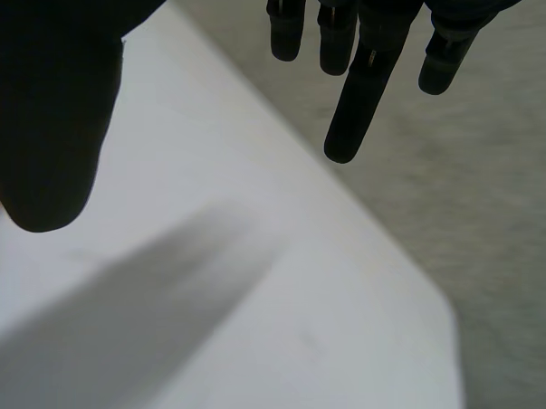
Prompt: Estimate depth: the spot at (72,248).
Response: Depth: 25.5 cm.

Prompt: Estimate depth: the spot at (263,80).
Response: Depth: 69.8 cm.

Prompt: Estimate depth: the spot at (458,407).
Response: Depth: 45.7 cm.

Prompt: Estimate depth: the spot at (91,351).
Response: Depth: 22.1 cm.

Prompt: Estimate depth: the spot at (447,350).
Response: Depth: 54.3 cm.

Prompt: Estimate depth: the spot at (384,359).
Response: Depth: 41.8 cm.

